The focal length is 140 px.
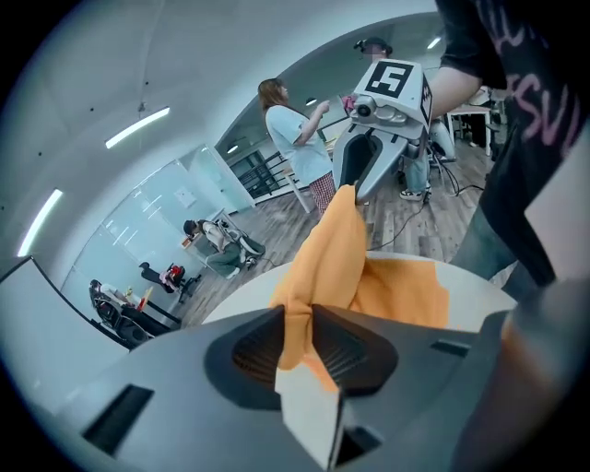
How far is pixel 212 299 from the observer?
1.838m

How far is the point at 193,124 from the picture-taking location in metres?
2.503

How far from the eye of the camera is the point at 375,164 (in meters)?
0.145

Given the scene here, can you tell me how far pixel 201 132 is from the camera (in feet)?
8.904

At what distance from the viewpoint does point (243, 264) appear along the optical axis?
2.055 metres

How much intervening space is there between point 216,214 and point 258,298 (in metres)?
2.352

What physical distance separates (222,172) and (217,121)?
1.369 m

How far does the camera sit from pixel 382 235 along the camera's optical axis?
1.180 meters

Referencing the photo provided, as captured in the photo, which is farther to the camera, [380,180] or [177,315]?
[177,315]

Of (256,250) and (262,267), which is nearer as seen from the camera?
(262,267)

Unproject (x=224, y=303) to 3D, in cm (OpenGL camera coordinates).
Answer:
(-26.2, -24.2, -45.6)

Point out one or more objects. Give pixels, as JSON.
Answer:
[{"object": "fabric", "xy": [303, 276]}]

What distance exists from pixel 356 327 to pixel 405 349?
1.06 inches

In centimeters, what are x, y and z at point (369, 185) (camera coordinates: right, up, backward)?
(8.9, 6.4, -15.1)

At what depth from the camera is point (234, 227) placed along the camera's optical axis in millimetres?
2591

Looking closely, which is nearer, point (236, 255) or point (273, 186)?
point (236, 255)

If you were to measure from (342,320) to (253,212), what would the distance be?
12.799ft

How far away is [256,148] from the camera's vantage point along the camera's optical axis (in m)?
5.215
